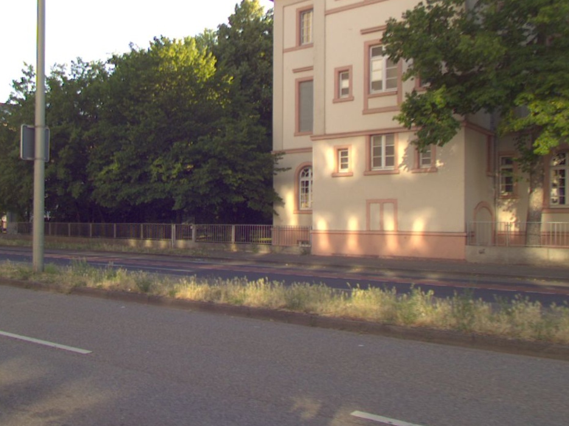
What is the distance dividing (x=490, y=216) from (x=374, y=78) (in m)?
6.67

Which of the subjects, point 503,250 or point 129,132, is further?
point 129,132

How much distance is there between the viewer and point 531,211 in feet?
74.3

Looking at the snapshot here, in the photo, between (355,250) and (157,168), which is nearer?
(355,250)

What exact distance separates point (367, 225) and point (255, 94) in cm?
1946

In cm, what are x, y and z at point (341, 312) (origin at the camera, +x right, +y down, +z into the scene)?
(71, 129, 842)

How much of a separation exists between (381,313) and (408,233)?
15.7m

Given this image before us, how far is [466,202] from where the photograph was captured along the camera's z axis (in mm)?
22712

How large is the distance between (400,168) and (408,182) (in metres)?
0.59

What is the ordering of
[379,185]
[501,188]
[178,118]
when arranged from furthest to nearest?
1. [178,118]
2. [501,188]
3. [379,185]

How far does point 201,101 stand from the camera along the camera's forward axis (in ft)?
101

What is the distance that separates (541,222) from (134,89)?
18698 mm

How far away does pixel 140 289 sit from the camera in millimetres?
10258

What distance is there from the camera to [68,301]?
33.4 feet

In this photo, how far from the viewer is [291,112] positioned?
101 feet

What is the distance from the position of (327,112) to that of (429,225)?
597 cm

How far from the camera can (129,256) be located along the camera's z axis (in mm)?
27164

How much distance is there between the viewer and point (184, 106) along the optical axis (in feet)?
104

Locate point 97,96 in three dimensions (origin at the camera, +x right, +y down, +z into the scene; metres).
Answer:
(-10.50, -6.46, 32.98)

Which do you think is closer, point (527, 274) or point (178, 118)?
point (527, 274)

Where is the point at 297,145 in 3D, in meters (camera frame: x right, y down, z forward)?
(0.55, -3.23, 30.48)

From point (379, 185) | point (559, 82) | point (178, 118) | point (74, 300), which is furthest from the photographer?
point (178, 118)

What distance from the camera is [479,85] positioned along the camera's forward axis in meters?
20.5
